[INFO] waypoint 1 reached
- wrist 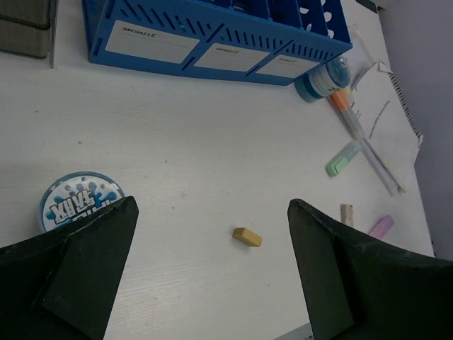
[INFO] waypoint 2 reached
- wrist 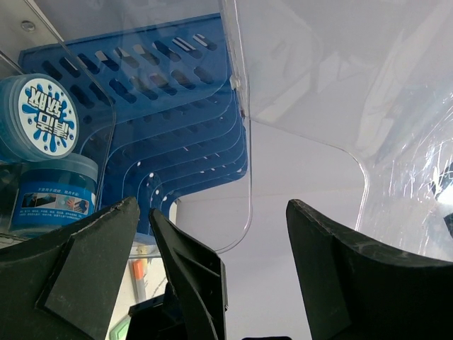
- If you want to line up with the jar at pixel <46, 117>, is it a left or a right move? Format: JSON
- {"estimate": "left"}
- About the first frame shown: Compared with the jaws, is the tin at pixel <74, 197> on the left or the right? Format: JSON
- {"estimate": "left"}
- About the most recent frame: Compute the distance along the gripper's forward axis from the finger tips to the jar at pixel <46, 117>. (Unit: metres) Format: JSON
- {"estimate_m": 0.080}
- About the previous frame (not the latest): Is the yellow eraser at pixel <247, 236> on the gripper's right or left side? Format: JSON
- {"estimate": "right"}
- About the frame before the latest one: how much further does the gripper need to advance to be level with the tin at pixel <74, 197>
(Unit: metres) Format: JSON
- {"estimate_m": 0.036}
